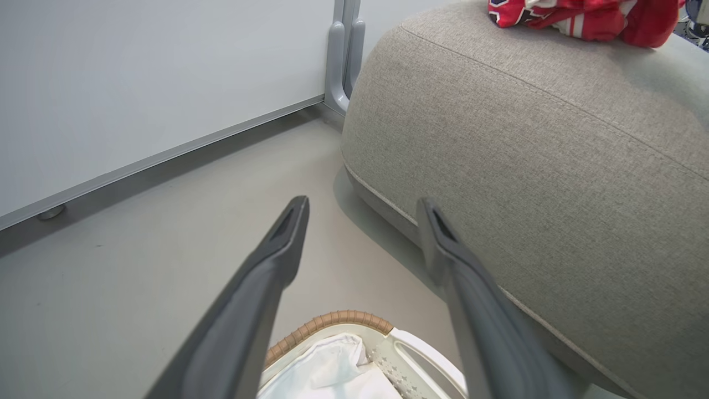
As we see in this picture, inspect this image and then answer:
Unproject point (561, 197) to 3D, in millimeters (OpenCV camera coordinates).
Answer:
(188, 7, 243)

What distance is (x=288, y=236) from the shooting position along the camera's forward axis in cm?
8.3

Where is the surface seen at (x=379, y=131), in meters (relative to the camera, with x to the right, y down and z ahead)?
(0.031, -0.077, 0.353)

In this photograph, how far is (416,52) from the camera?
0.301 metres

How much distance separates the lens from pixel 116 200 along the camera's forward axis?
0.450 meters

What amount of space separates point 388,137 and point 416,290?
10.10 inches

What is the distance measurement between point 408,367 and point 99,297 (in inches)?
16.07

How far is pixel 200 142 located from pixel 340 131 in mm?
330

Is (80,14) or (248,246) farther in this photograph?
(248,246)

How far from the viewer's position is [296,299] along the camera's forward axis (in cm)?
39.5

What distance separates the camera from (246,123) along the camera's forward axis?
541mm

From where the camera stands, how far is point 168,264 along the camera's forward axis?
0.395 meters

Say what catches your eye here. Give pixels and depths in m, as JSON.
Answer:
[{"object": "seat", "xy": [527, 166], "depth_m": 0.254}, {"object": "basket", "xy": [344, 320], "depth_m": 0.248}, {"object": "grey post", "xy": [344, 55], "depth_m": 0.636}]

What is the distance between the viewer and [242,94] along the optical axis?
49.6 centimetres

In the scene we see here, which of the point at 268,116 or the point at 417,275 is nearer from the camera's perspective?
the point at 417,275

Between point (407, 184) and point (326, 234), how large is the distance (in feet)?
0.632

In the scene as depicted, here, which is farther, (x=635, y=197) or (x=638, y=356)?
(x=638, y=356)

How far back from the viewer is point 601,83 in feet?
0.789
